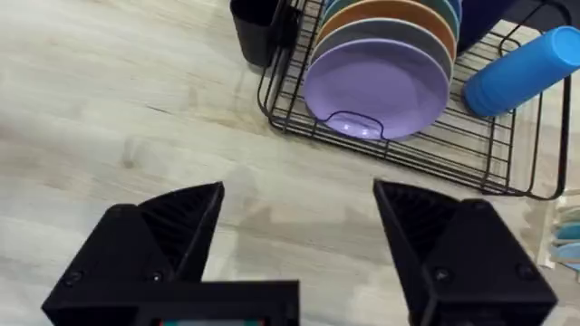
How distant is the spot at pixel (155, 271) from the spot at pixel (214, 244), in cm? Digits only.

32.3

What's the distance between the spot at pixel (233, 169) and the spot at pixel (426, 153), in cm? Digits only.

28.9

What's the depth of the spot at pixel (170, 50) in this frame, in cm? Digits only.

48.8

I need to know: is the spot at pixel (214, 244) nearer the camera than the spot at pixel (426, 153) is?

yes

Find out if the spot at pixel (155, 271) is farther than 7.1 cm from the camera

yes

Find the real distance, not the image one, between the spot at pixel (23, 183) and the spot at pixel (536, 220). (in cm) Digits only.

71.8

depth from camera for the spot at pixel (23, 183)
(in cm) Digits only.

42.2

